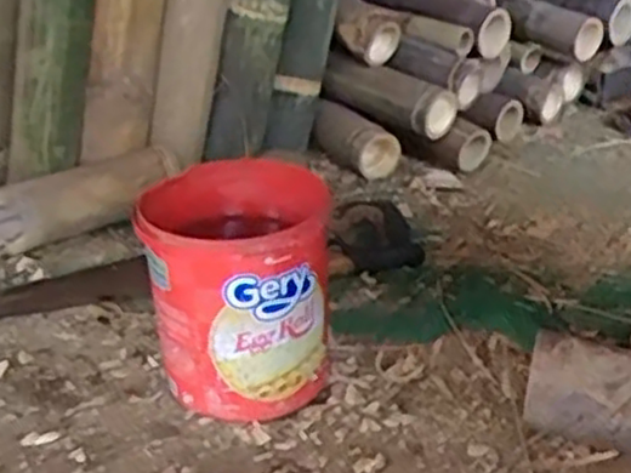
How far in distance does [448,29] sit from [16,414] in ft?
2.555

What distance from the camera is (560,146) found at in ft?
3.981

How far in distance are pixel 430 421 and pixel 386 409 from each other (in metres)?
0.035

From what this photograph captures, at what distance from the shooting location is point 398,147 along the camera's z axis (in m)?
1.098

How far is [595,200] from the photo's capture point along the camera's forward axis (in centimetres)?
105.2

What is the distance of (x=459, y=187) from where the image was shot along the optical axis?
1064mm

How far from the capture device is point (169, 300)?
636mm

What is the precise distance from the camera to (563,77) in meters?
1.290

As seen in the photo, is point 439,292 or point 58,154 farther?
point 58,154

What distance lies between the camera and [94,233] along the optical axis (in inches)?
35.05

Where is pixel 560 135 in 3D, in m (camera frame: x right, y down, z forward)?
(0.349, -0.145, 1.253)

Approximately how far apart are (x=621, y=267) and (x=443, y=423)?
32.0 centimetres

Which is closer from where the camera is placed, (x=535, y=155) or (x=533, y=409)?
(x=533, y=409)

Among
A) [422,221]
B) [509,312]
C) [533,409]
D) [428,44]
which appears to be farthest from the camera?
[428,44]

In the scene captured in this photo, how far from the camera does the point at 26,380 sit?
2.312 feet

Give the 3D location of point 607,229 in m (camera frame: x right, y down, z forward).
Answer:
(0.323, -0.007, 0.971)

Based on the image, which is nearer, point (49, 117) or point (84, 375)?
point (84, 375)

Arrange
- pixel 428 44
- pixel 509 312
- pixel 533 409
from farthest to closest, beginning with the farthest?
pixel 428 44, pixel 509 312, pixel 533 409

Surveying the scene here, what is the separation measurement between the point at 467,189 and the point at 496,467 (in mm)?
497

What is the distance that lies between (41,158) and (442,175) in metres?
0.469

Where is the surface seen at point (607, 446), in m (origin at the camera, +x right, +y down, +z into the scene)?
(0.211, 0.152, 0.633)

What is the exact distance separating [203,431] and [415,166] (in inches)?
21.55

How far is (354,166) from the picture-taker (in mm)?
1076
